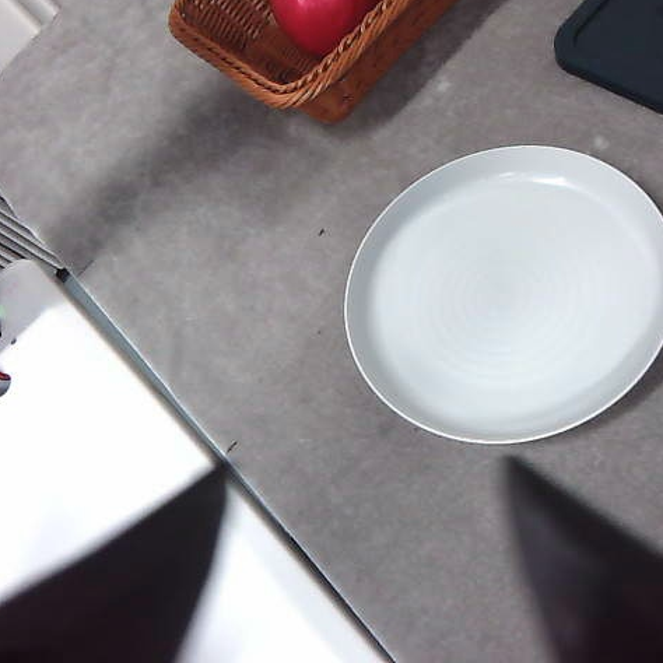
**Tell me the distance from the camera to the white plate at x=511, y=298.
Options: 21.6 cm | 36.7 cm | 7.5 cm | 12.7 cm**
36.7 cm

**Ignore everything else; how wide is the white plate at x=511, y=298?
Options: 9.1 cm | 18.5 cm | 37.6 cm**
18.5 cm

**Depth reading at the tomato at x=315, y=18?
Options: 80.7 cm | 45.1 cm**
45.1 cm

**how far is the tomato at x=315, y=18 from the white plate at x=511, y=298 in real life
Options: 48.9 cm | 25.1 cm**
25.1 cm

